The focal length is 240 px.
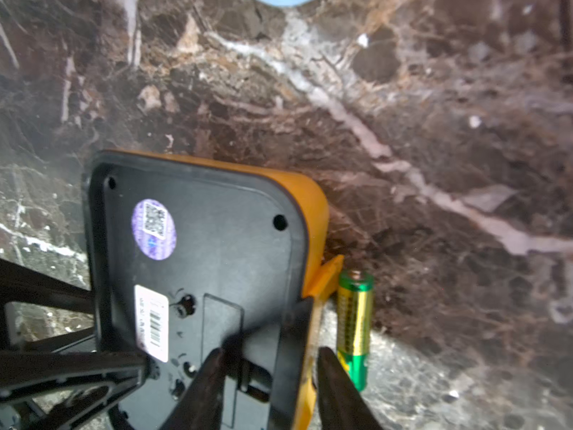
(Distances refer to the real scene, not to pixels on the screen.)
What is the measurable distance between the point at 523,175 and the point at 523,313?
45 mm

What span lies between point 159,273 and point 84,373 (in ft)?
0.15

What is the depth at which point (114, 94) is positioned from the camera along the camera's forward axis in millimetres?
133

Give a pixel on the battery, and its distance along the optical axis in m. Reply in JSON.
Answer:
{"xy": [354, 328], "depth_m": 0.098}

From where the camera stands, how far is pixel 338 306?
0.10m

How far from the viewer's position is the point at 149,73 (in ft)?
0.40

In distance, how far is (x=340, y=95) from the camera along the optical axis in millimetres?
97

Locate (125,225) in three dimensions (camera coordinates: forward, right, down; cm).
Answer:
(9.8, -6.9, 0.4)

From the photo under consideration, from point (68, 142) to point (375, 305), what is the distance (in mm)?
208

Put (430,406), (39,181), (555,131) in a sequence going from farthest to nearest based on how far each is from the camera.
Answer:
(39,181) → (430,406) → (555,131)

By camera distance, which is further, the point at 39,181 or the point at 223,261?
the point at 39,181

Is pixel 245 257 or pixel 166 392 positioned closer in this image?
pixel 245 257

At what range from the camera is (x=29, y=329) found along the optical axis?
21.9cm

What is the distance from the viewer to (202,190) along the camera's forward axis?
0.08 metres

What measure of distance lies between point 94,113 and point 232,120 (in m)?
0.10

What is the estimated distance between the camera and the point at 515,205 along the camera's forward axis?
86 millimetres

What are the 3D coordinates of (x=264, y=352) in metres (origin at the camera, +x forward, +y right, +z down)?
(0.086, -0.008, 0.047)

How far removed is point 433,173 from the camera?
0.09 metres
